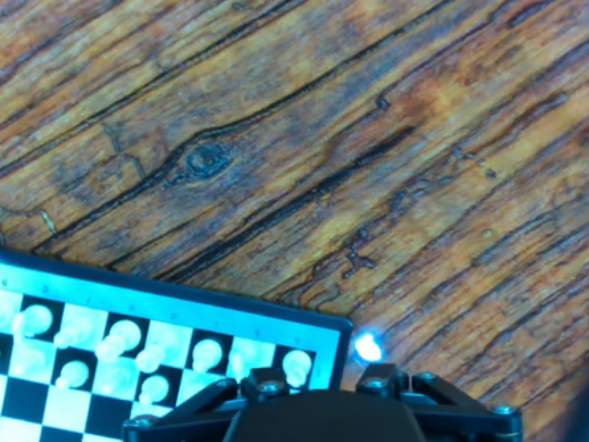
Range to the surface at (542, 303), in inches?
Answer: 13.3
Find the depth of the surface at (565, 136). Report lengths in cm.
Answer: 33.1
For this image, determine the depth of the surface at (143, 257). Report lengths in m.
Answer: 0.340
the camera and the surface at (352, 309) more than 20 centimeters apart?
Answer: Yes
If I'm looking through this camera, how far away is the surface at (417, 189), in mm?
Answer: 335
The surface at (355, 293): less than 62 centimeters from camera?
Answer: Yes
